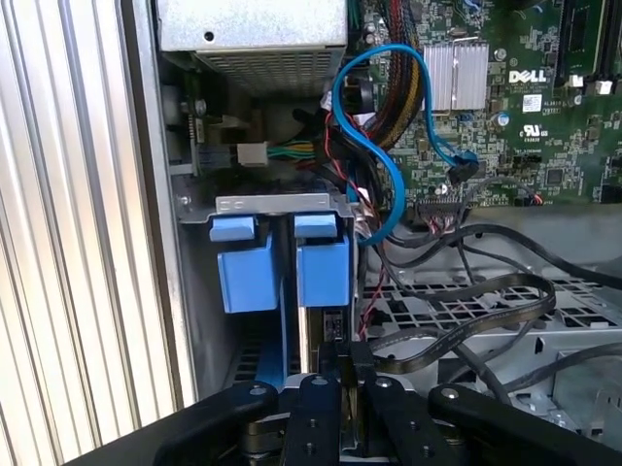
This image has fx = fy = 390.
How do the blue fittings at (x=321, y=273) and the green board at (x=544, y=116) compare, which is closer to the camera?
the blue fittings
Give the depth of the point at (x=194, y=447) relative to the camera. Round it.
9 centimeters
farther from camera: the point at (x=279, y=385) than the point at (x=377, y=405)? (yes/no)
yes
